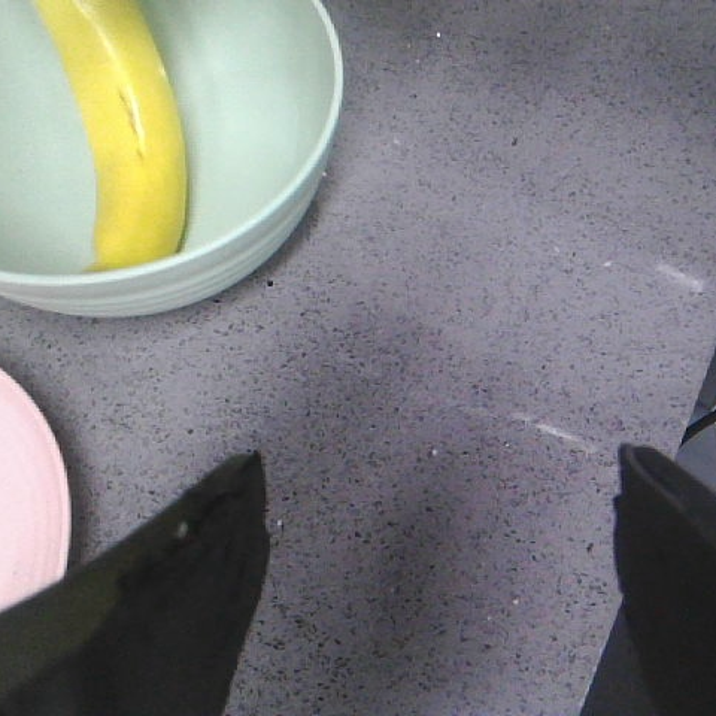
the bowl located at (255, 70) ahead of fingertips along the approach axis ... 30.2 cm
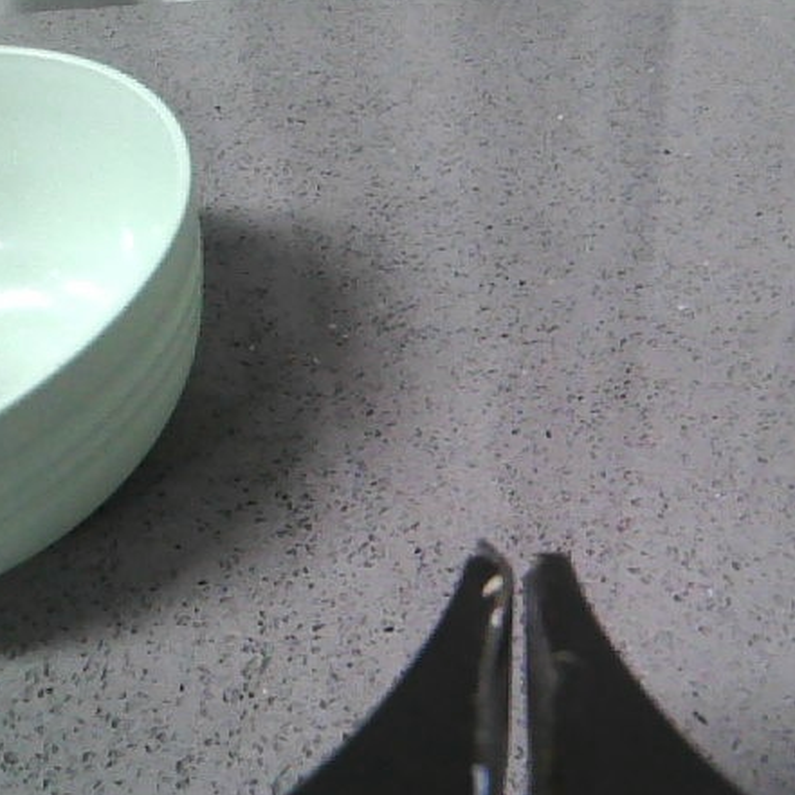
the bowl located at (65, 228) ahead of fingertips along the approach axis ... 23.2 cm
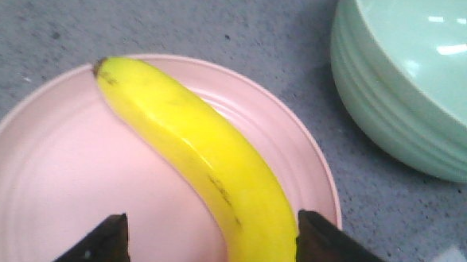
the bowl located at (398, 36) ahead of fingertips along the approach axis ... 23.5 cm
